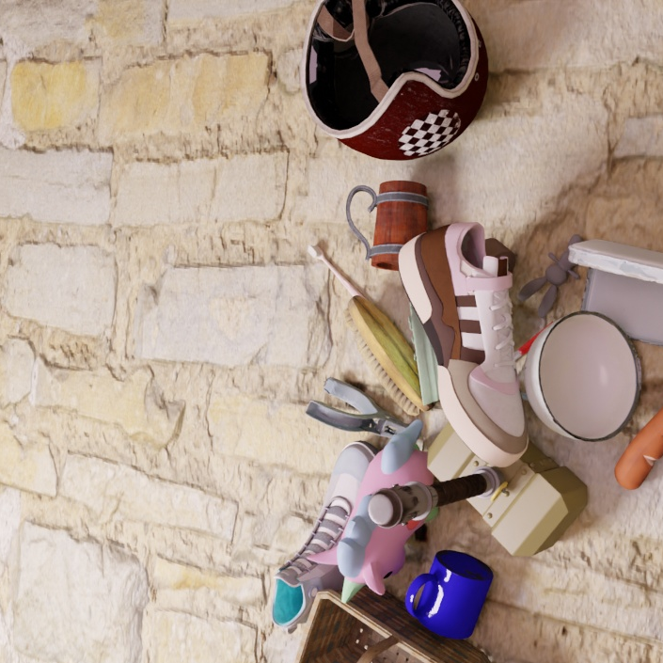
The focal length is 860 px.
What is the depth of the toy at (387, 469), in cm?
112.2
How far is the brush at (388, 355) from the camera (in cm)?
119.7
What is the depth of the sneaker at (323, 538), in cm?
117.9
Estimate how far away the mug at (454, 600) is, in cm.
111.3
